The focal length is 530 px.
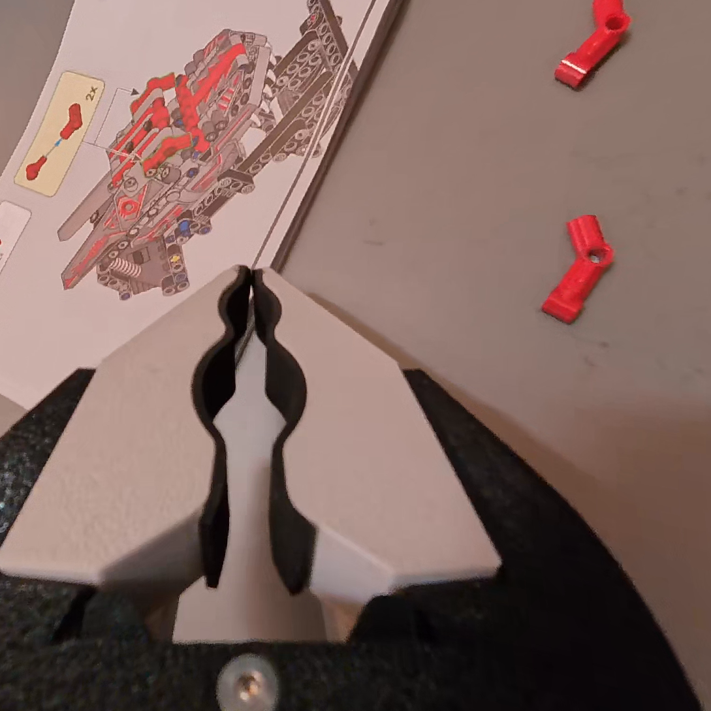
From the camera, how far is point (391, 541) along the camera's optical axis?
0.233 ft

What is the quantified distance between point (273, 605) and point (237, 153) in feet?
0.487

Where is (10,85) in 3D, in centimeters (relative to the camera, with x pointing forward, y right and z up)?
(19.9, -15.1, 11.9)

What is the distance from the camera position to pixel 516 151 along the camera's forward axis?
0.175 meters

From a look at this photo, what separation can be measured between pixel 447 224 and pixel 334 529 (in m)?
0.124

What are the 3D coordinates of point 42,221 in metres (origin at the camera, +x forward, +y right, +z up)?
(0.182, -0.122, 0.053)

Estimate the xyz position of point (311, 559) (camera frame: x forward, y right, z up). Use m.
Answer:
(0.073, -0.007, -0.027)

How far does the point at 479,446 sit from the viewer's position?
0.088 metres

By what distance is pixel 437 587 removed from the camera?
0.068m

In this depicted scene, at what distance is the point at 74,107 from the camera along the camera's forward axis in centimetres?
19.0

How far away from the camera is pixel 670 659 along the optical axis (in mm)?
65

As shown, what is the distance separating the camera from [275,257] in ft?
0.563

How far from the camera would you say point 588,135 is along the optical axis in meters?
0.174

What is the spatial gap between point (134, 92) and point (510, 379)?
170 mm

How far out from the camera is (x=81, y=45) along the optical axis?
0.191 meters
